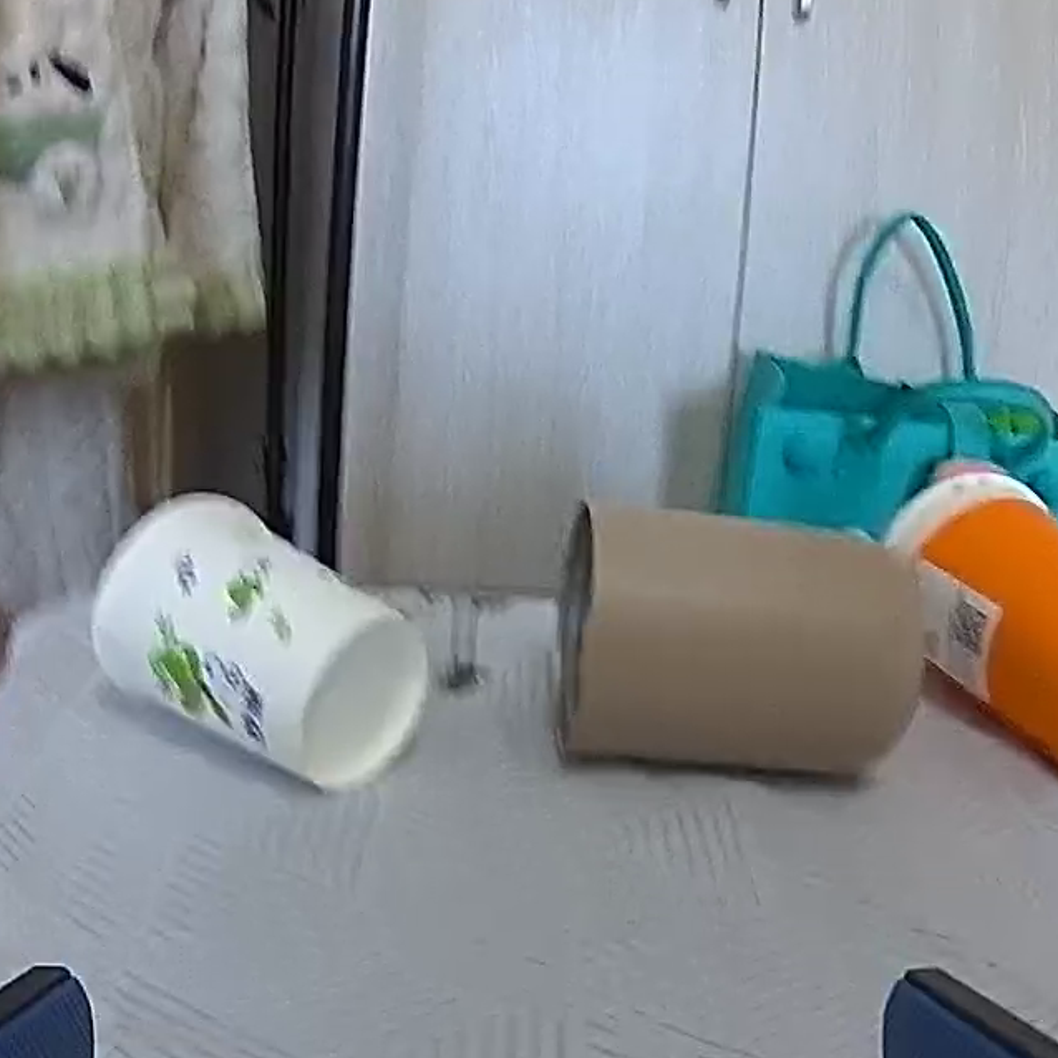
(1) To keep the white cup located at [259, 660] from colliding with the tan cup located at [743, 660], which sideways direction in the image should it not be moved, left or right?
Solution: right
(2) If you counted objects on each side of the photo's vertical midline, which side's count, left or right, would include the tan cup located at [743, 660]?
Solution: right
